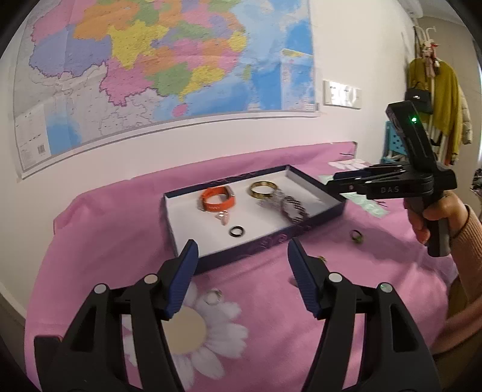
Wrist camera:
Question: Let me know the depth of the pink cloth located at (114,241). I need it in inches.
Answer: 10.1 in.

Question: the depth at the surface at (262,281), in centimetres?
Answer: 20.7 cm.

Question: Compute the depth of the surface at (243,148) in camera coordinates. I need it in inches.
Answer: 19.1 in.

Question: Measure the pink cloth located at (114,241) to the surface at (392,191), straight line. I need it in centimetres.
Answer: 39.9 cm.

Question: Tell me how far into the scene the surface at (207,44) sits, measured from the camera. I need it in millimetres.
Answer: 318 mm.

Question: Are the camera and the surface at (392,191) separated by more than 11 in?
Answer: No.

